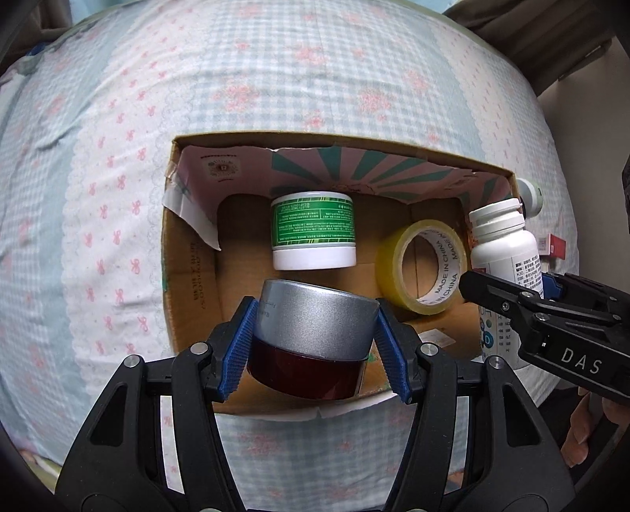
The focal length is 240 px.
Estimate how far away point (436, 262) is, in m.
0.262
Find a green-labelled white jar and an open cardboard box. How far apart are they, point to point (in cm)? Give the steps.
Green-labelled white jar: at (313, 232), depth: about 17.1 cm
Open cardboard box: at (188, 284), depth: about 14.2 cm
Offset across the image: about 8.8 cm
Depth offset = 17.1 - 14.2 = 2.9 cm
Distance = sqrt(offset across the image^2 + depth offset^2) = sqrt(8.8^2 + 2.9^2) = 9.3 cm
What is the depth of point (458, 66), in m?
0.325
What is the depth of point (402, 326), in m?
0.086
